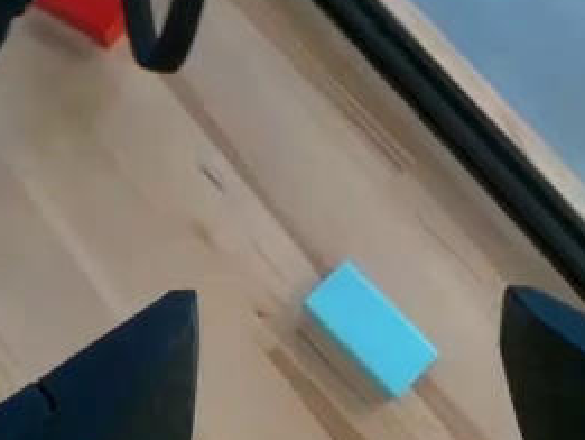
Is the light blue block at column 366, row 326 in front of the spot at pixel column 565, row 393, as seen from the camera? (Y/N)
N

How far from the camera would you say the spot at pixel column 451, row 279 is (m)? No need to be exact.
0.36 metres

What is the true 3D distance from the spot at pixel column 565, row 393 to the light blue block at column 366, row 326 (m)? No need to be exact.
0.25 metres

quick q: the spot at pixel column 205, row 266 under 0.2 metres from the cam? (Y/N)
N

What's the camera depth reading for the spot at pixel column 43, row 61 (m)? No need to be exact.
0.38 metres

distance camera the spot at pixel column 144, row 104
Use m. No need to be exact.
0.38 metres

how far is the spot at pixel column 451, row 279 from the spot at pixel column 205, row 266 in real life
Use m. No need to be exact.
0.12 metres

